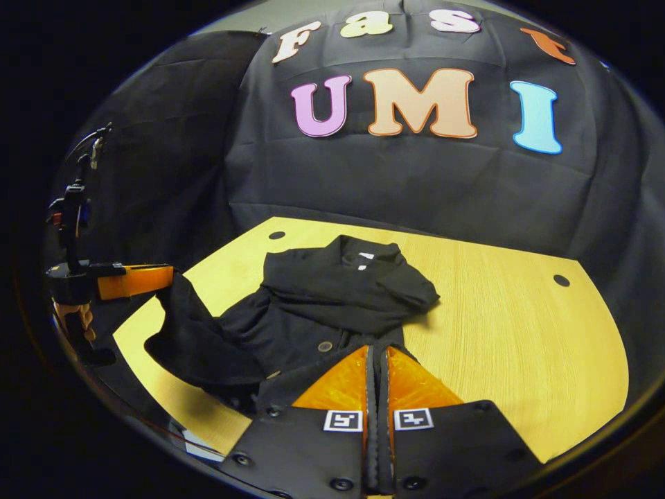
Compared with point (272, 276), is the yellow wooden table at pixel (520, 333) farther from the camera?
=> nope
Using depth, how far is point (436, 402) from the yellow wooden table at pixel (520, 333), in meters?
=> 0.347 meters
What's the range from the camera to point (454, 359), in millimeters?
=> 258 millimeters
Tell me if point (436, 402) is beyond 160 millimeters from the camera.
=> nope
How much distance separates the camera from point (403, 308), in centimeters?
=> 34.2 centimeters
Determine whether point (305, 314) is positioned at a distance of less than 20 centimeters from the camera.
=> nope
